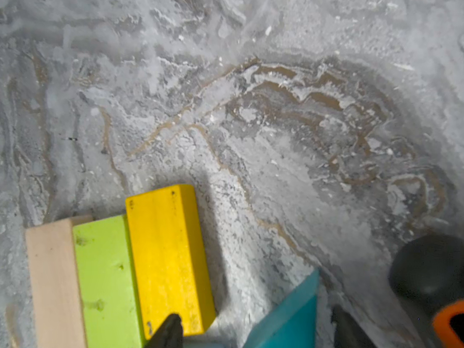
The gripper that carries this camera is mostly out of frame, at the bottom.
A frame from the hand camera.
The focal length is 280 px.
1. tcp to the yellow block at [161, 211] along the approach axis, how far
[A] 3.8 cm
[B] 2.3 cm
A
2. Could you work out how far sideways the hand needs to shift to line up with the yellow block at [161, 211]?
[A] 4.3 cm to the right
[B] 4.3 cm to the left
B
